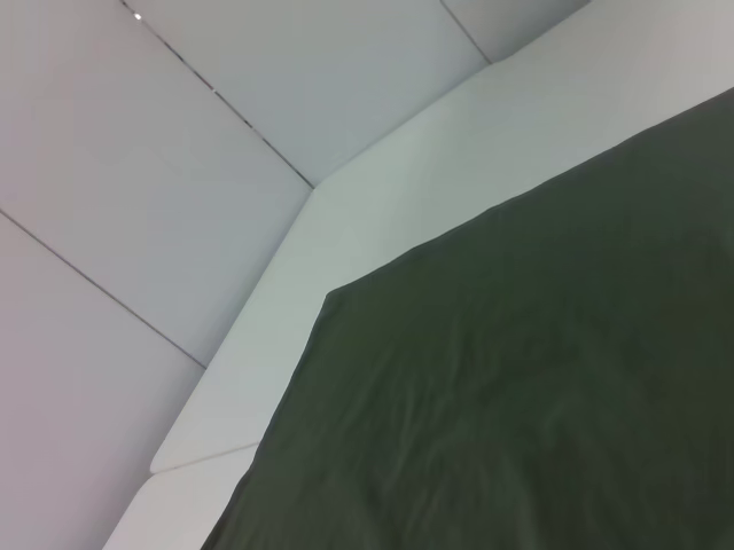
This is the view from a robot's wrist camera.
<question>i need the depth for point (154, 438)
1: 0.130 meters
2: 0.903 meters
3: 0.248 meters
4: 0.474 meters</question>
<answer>2</answer>
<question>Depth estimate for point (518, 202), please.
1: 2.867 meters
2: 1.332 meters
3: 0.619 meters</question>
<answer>3</answer>
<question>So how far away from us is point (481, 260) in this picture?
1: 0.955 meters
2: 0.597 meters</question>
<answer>2</answer>
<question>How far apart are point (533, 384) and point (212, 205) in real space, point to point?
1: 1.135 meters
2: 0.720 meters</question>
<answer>2</answer>
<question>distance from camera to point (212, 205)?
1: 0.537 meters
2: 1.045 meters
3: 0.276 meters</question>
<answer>2</answer>
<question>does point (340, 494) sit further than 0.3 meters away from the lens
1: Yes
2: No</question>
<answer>1</answer>
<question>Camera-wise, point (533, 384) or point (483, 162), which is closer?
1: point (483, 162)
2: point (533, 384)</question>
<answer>2</answer>
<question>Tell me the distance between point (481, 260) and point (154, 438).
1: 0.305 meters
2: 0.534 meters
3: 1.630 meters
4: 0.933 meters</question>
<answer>2</answer>
